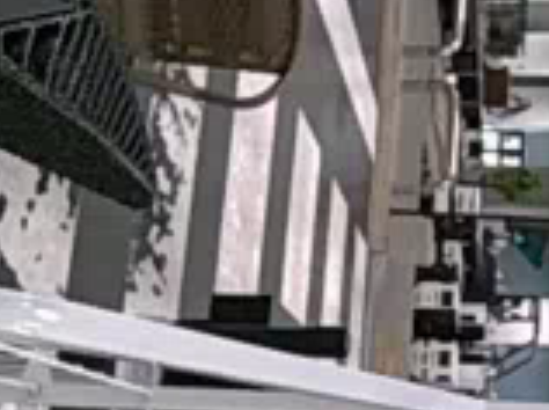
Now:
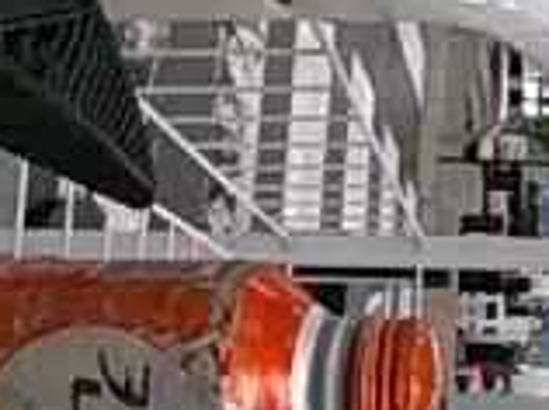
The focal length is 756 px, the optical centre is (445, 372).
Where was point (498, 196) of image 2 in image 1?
[453, 246]
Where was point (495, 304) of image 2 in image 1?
[448, 351]
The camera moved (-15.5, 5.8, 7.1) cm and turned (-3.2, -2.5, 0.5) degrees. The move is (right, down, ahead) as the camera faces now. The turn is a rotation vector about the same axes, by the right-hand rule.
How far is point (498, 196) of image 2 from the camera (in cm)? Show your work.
Same point in image 1: (453, 246)
Lens distortion: small
Corrected for the turn = (453, 246) rotated by (3.2, 2.5, -0.5) degrees = (485, 202)
Disparity in x = 485 - 498 = -13 px
Pixels from centre = 485 - 445 = 40 px
Depth = (focal length * move right - pixels from centre * move ahead) / disparity = (756 * (-15.5) - 40 * 7.1) / (-13) = (-11718 - 284) / (-13) = -12002 / (-13) = 923.2 cm
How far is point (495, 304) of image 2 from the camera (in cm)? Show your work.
Same point in image 1: (448, 351)
Lens distortion: small
Corrected for the turn = (448, 351) rotated by (3.2, 2.5, -0.5) degrees = (481, 308)
Disparity in x = 481 - 495 = -14 px
Pixels from centre = 481 - 445 = 36 px
Depth = (focal length * move right - pixels from centre * move ahead) / disparity = (756 * (-15.5) - 36 * 7.1) / (-14) = (-11718 - 255.6) / (-14) = -11973.6 / (-14) = 855.3 cm
